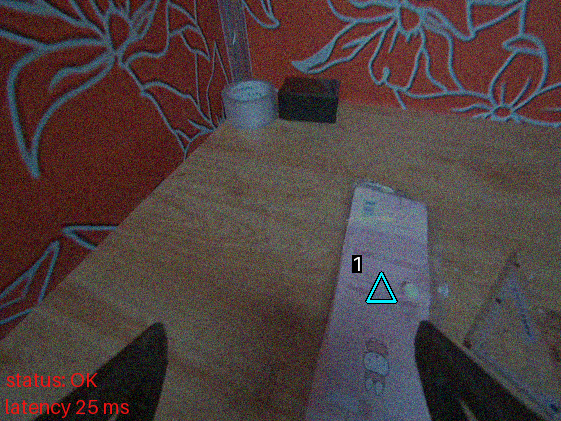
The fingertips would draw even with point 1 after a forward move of 10 centimetres.
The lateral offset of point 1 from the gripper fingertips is 8 centimetres right.
